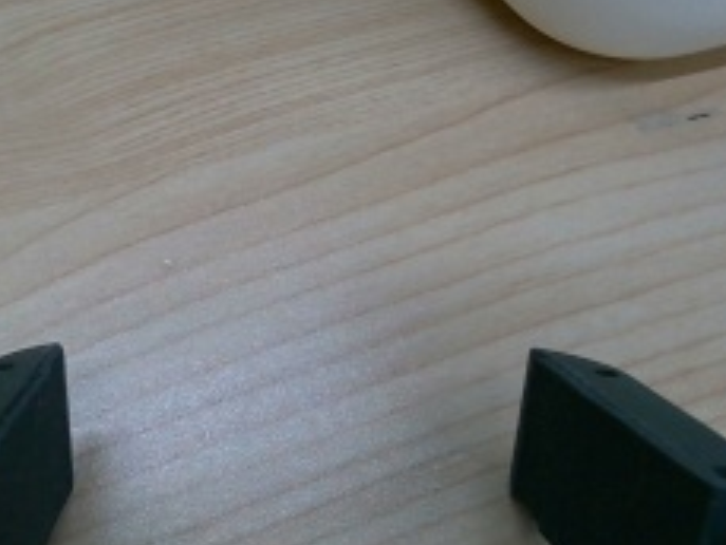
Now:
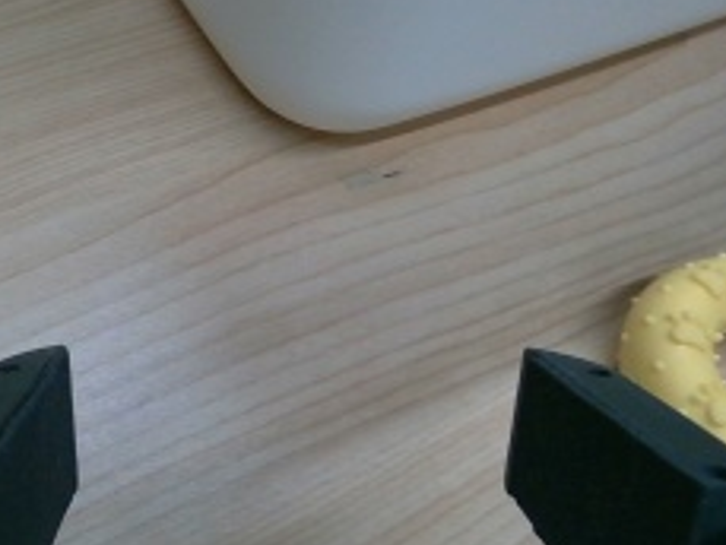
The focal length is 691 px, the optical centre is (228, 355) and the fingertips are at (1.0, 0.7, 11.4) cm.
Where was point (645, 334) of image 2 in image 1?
out of view
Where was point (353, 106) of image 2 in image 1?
[647, 27]
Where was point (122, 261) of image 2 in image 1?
[358, 200]
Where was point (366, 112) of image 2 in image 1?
[664, 35]
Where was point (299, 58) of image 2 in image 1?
out of view
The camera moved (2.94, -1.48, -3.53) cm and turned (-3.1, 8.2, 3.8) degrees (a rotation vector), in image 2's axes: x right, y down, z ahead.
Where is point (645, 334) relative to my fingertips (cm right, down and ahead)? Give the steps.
Same point in image 1: out of view, so can't triangulate
Estimated depth ≈ 15.5 cm
Right of the camera = (x - centre x) × depth / focal length = (645 - 228) × 15.5 / 691 = 9.4 cm
Down from the camera = (y - centre y) × depth / focal length = (334 - 355) × 15.5 / 691 = -0.5 cm
Offset = (right, down, depth) - fingertips = (9.4, -0.5, 15.5) - (1.0, 0.7, 11.4) = (8.4, -1.2, 4.1) cm
Is that point where the fingertips would close? no
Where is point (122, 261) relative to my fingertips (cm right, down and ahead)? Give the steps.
Same point in image 1: (358, 200)
Lens distortion: small
Corrected for the turn = (358, 200) rotated by (3.1, -8.2, -3.8) degrees = (247, 158)
Disparity in x = 247 - 122 = 125 px
Pixels from centre = 247 - 228 = 19 px
Depth = (focal length × move right - pixels from centre × move ahead) / disparity = (691 × 2.94 - 19 × (-3.53)) / 125 = (2031.54 - (-67.07)) / 125 = 2098.61 / 125 = 16.8 cm
Right of the camera = (x - centre x) × depth / focal length = (122 - 228) × 16.8 / 691 = -2.6 cm
Down from the camera = (y - centre y) × depth / focal length = (261 - 355) × 16.8 / 691 = -2.3 cm
Offset = (right, down, depth) - fingertips = (-2.6, -2.3, 16.8) - (1.0, 0.7, 11.4) = (-3.6, -3.0, 5.4) cm
Is that point where the fingertips would close? no
